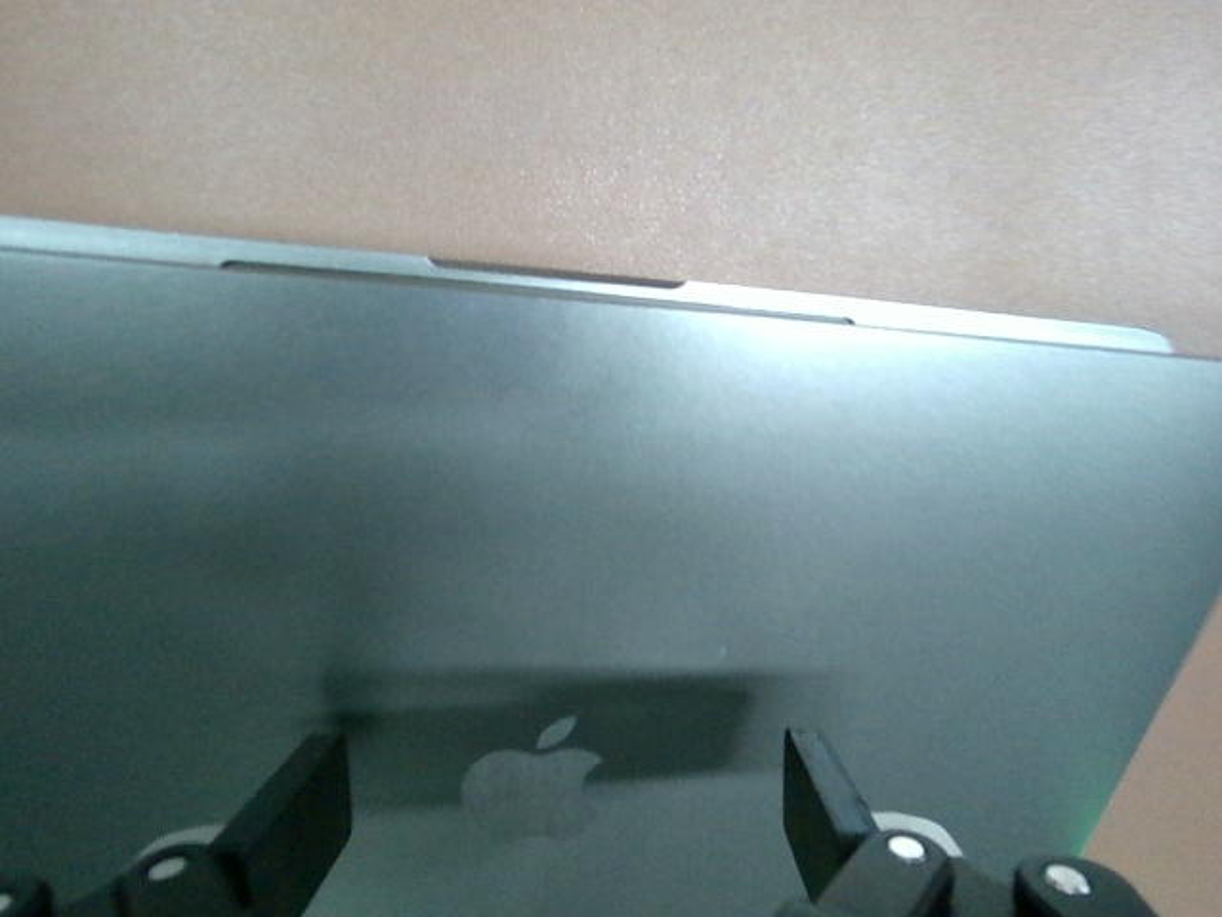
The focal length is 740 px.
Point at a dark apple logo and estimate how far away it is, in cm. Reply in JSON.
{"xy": [520, 793], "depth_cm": 16.7}
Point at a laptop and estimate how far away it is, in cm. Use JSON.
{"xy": [548, 535], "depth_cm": 14.9}
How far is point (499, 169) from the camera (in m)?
0.155
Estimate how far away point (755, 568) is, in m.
0.159
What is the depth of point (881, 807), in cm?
18.7
